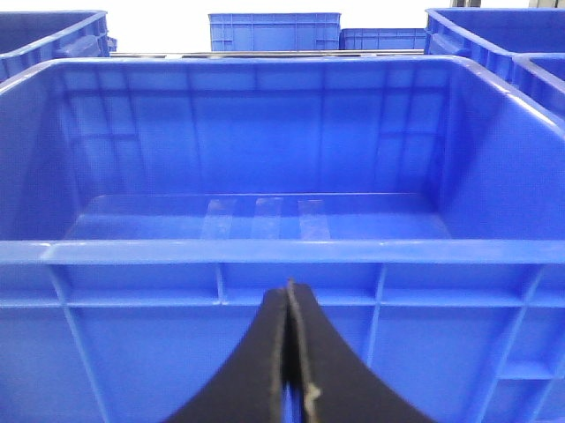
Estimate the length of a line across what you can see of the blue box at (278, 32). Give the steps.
Actual size ≈ 41.1 cm
Edge pixels: (210, 32), (339, 32)
Size in pixels = 339 − 210 = 129 px
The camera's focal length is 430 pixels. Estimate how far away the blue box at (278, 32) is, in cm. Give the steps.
Distance from the camera = focal length × actual size ÷ size in pixels = 430 × 41.1 ÷ 129 = 137.0 cm
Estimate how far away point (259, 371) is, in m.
0.07
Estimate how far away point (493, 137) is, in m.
0.37
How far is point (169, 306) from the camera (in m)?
0.19
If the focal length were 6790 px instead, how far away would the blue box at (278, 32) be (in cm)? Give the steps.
Distance from the camera = focal length × actual size ÷ size in pixels = 6790 × 41.1 ÷ 129 = 2163.3 cm
